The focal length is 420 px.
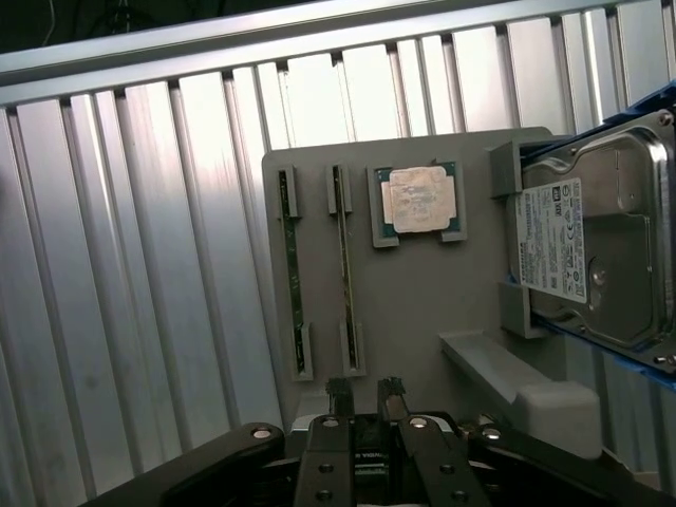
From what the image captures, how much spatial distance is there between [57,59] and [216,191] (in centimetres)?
14.7

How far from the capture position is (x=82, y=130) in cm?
30.2

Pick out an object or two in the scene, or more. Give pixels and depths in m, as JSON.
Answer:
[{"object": "holder", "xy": [423, 307], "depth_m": 0.299}]

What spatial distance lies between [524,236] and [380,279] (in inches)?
3.88

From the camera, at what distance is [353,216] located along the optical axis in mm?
294

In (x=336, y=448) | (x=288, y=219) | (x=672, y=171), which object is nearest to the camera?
(x=336, y=448)

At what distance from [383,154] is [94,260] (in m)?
0.226

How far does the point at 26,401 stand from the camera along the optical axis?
31.2 centimetres

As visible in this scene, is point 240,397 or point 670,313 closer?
point 670,313

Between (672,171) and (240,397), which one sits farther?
(240,397)

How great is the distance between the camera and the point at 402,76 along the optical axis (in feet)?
0.983

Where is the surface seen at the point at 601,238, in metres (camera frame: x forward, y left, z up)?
(0.186, -0.120, 0.009)

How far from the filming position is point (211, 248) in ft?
1.004

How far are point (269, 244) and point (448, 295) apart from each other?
13.3 cm

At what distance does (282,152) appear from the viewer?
29.4 cm

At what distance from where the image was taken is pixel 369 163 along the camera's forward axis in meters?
0.292

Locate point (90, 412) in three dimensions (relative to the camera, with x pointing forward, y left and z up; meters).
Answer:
(0.312, 0.187, -0.117)

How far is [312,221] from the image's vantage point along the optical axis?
294 millimetres
